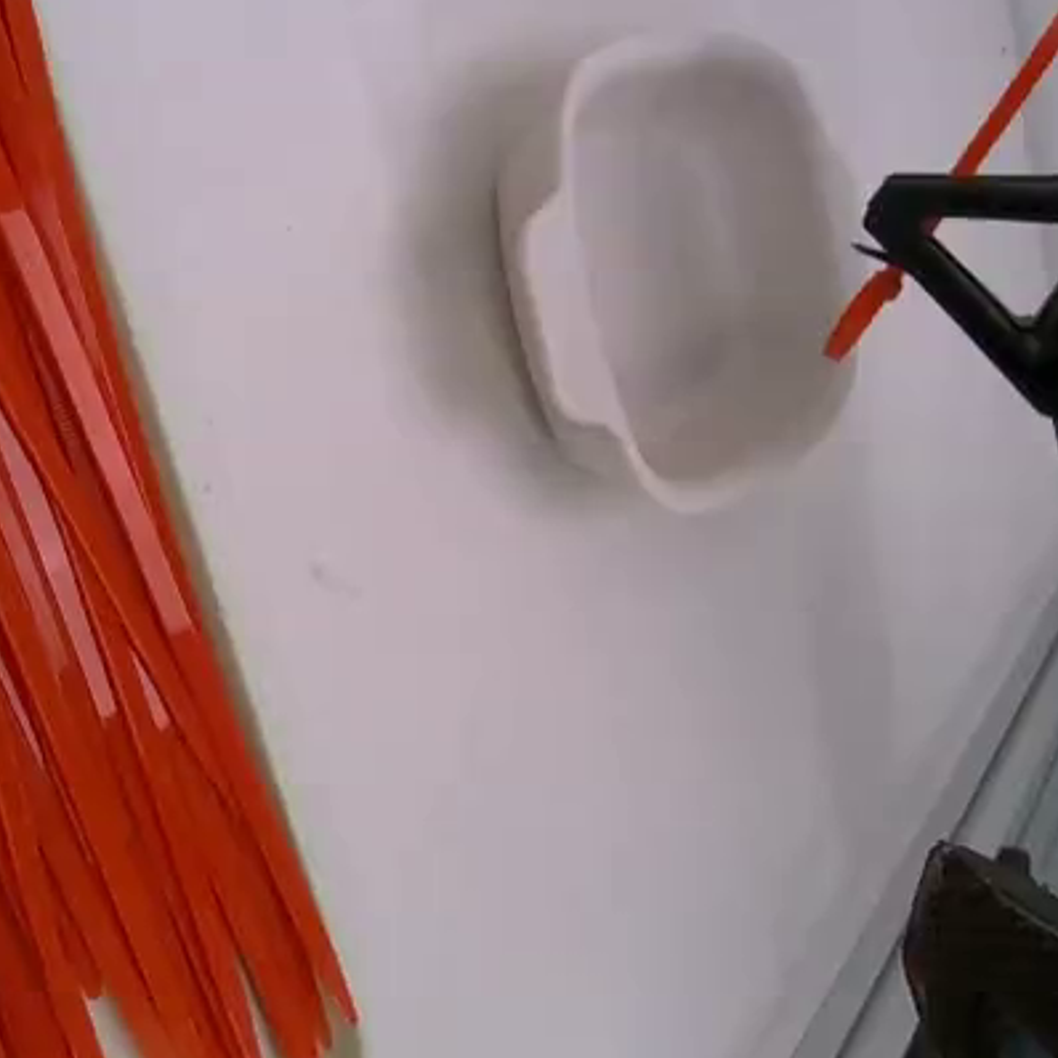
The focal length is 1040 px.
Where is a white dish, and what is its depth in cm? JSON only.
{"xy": [676, 206], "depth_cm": 39.7}
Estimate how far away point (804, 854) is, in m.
0.46
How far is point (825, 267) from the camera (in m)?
0.41
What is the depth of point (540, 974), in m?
0.32
